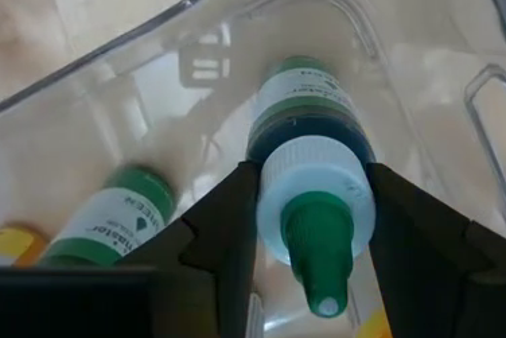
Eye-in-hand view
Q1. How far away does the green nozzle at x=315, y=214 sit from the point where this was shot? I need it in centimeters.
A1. Somewhere near 8.6 centimeters.

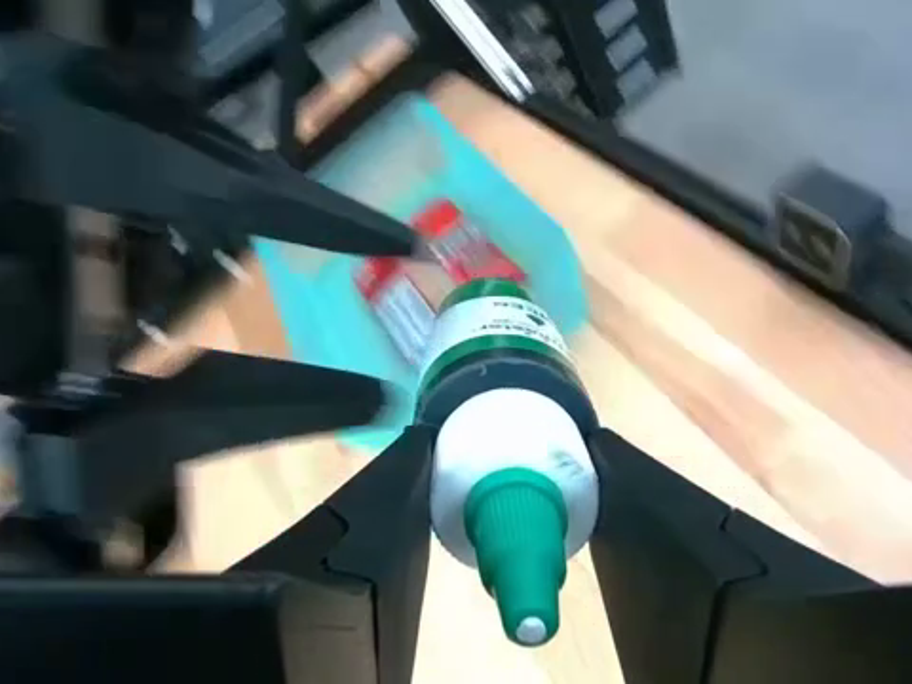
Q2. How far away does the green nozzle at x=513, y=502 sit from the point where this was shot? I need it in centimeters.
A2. Somewhere near 8.5 centimeters.

